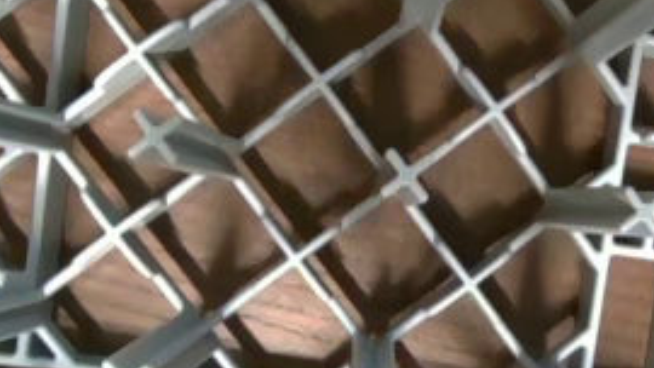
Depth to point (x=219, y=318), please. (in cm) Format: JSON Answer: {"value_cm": 24.5}
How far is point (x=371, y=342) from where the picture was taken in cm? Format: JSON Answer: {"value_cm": 24.4}
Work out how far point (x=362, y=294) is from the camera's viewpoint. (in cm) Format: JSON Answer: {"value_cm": 26.2}
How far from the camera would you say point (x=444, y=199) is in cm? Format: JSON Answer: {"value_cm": 25.9}
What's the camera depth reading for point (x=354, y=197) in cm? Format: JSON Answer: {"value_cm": 26.2}
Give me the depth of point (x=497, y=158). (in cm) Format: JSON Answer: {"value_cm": 25.8}
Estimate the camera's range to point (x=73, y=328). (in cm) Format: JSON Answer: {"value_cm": 26.7}
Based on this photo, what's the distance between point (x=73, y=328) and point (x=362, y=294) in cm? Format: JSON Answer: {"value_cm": 9.4}
